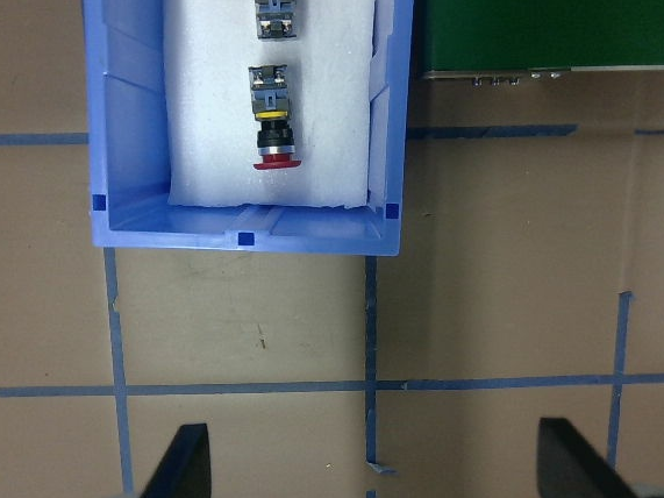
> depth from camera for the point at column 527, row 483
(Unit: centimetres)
54.9cm
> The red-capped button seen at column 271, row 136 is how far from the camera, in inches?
16.4in
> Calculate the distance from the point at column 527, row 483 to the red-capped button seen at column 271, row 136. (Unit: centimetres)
42.7cm
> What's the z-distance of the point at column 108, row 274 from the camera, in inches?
19.6in
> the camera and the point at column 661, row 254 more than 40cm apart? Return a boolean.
true
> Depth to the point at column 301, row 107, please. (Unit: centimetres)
43.9cm
